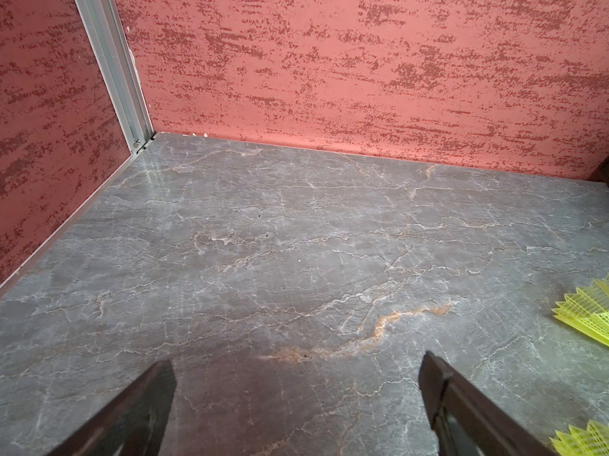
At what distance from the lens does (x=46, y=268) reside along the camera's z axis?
0.22 meters

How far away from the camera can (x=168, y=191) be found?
0.31 meters

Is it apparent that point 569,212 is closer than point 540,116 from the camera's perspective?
Yes

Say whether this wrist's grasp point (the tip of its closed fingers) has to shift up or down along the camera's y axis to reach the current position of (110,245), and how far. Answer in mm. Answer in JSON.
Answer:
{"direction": "up", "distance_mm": 34}

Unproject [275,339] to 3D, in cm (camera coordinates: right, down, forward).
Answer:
(-2.3, 8.1, 19.9)

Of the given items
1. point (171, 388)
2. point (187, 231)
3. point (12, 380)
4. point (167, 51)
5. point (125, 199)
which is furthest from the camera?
point (167, 51)

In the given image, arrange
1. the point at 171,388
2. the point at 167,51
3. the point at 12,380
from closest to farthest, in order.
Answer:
the point at 171,388, the point at 12,380, the point at 167,51

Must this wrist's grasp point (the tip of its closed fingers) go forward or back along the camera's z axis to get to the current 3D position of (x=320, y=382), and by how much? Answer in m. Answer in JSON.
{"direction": "forward", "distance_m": 0.087}

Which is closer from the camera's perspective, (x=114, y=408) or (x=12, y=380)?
(x=114, y=408)

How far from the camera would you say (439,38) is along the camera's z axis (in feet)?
1.13

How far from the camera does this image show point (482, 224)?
32.7cm

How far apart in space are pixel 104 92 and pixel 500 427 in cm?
50.6

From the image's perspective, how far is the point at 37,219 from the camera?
0.925 feet

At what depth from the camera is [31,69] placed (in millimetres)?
261

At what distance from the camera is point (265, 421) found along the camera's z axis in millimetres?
163

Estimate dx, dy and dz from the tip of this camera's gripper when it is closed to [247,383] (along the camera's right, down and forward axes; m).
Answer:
(-0.037, 0.051, 0.081)

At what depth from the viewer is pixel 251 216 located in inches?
11.50

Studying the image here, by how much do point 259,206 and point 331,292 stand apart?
0.433 ft

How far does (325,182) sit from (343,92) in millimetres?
144

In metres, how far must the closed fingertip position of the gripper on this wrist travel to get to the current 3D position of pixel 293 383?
0.10

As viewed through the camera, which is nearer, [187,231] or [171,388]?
[171,388]

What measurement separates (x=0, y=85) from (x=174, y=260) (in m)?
0.23

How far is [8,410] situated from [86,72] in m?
0.36

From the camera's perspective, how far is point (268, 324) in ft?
0.68

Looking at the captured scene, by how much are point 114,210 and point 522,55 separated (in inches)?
21.51

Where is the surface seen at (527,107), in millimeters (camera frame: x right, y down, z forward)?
(337, -171, 396)

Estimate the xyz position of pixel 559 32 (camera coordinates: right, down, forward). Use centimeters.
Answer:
(32.6, -23.5, 33.6)
